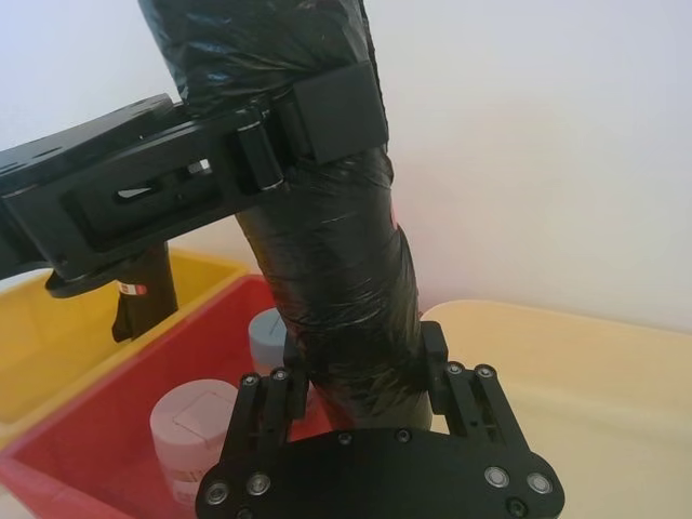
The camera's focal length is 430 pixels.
Tell me how far into the scene the surface at (585, 279) sits, measured from the camera. [inches] No need to be exact. Reply in plain English.
=> The depth at the surface at (585, 279) is 13 in.
Along the optical axis, what's the offset from the surface at (300, 462) to the surface at (460, 103)? [inches] No need to be exact. Reply in plain English.
=> Taking the surface at (300, 462) as the reference, the surface at (460, 103) is farther away by 8 in.
How far away from the viewer does the surface at (162, 197) sit? [inches] No need to be exact. Reply in plain English.
=> Measured from the camera, the surface at (162, 197) is 4 in away.
Estimate the camera's range to the surface at (435, 96). [inches] No need to be exact. Reply in plain English.
=> The depth of the surface at (435, 96) is 12 in.
Could you estimate how far the surface at (634, 314) is from the camera? [inches] No need to be exact. Reply in plain English.
=> Along the camera's viewing axis, the surface at (634, 314) is 13 in out.
Please tell me the depth of the surface at (280, 359) as seen from the camera. [inches] No need to be exact. Reply in plain English.
=> Relative to the camera, the surface at (280, 359) sits at a depth of 12 in.
